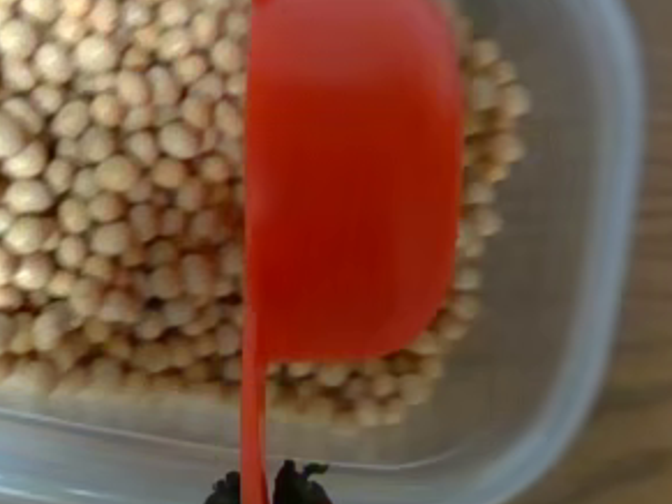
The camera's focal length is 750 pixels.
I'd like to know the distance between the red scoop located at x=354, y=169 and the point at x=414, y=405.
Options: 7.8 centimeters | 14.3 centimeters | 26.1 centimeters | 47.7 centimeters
7.8 centimeters
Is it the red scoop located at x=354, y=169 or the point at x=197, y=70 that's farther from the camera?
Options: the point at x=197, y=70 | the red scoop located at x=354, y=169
the point at x=197, y=70
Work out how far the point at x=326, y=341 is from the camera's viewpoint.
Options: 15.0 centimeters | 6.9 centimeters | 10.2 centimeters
10.2 centimeters
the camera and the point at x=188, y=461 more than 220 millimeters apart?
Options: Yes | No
No
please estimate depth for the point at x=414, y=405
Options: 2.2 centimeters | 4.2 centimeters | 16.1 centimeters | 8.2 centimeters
16.1 centimeters
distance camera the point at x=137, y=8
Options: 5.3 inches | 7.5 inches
5.3 inches
